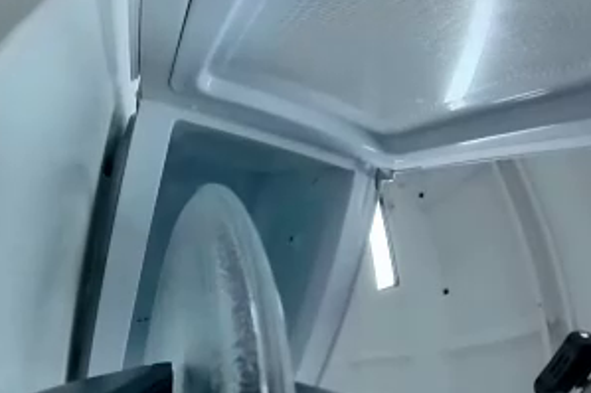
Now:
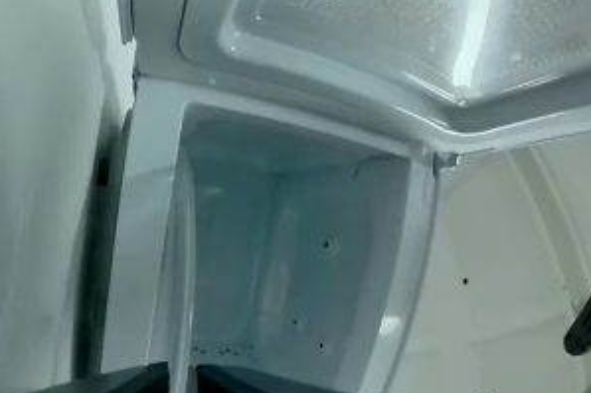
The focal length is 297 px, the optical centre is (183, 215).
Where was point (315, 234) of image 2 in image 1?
[283, 229]
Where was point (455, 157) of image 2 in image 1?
[393, 172]
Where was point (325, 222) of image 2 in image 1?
[291, 219]
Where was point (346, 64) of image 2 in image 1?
[293, 101]
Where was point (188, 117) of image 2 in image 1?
[176, 130]
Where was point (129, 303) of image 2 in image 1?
[121, 266]
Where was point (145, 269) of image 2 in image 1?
[135, 241]
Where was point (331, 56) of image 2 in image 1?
[281, 95]
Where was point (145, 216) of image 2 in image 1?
[138, 202]
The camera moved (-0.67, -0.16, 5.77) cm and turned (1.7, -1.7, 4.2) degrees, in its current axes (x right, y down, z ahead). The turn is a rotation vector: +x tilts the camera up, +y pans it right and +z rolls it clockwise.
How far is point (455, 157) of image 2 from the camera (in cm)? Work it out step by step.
In image 1: (393, 172)
Lens distortion: too large to triangulate
Depth by eye: about 17.2 cm
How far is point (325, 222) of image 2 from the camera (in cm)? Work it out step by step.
In image 1: (291, 219)
Lens distortion: too large to triangulate
Depth by eye: about 32.1 cm
